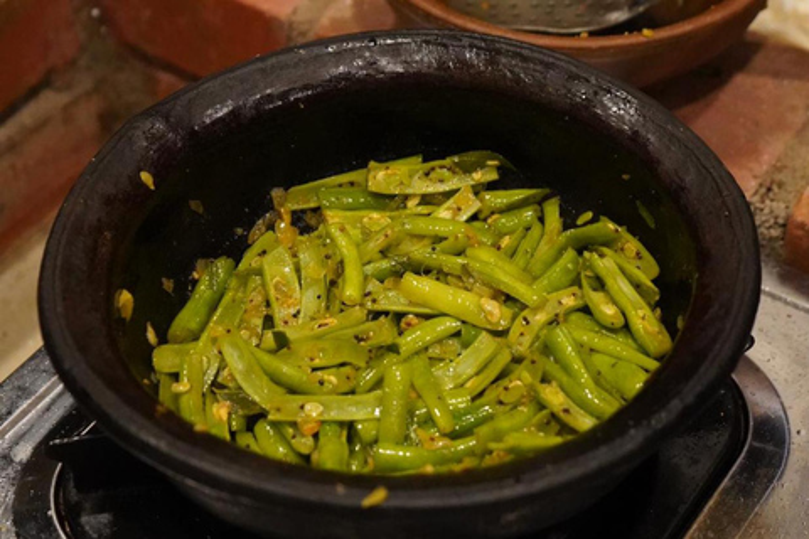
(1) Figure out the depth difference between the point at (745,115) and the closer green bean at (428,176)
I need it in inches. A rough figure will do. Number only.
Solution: 5
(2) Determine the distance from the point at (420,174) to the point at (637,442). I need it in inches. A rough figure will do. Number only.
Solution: 6
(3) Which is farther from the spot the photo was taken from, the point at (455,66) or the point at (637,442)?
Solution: point at (455,66)
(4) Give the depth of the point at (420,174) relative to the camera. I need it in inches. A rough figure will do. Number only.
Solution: 21
